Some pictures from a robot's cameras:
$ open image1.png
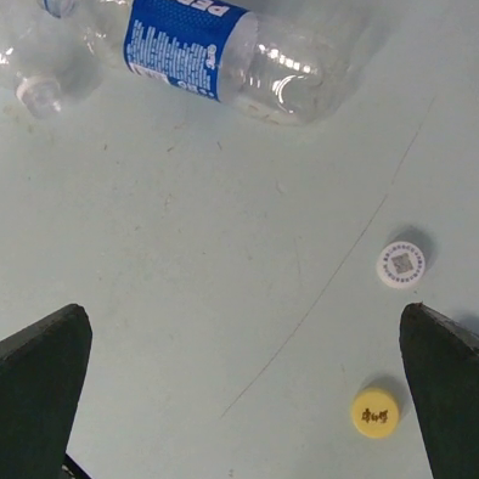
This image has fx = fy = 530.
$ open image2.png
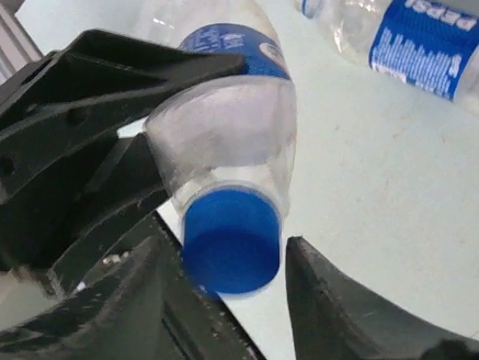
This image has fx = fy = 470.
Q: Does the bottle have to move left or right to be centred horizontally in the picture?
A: left
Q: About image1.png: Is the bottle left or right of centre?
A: left
